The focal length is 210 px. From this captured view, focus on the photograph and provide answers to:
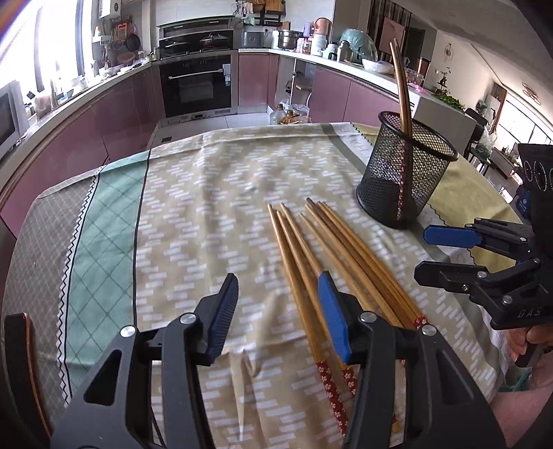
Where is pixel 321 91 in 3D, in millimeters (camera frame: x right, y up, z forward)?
(271, 820, 1122)

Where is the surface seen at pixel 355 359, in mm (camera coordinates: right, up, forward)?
(28, -50, 63)

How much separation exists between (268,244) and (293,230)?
0.026 meters

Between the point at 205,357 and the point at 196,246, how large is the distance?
12.0 cm

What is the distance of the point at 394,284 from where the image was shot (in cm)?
15.5

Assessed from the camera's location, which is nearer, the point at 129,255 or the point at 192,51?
the point at 129,255

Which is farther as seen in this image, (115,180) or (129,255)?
(115,180)

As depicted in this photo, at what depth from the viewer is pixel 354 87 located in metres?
0.830

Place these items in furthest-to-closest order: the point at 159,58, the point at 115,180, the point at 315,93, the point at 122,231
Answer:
the point at 159,58 → the point at 315,93 → the point at 115,180 → the point at 122,231

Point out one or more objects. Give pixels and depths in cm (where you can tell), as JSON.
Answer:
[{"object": "black mesh cup", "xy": [406, 172]}, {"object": "patterned cloth", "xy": [193, 207], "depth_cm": 19.7}]

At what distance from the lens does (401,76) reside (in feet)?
0.542

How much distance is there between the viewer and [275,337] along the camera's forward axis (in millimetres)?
127

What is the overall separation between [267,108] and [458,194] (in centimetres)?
237.1

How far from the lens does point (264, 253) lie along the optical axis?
0.172 metres

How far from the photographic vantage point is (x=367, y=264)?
0.168m

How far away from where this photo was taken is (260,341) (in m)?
0.124

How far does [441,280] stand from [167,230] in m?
0.223

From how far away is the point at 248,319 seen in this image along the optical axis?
0.440 ft
